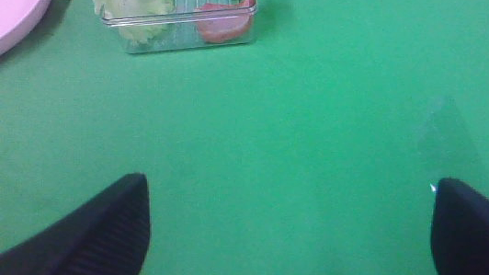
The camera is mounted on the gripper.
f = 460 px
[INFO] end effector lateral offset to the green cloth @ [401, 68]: 10 centimeters right
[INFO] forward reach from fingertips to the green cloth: 29 centimeters
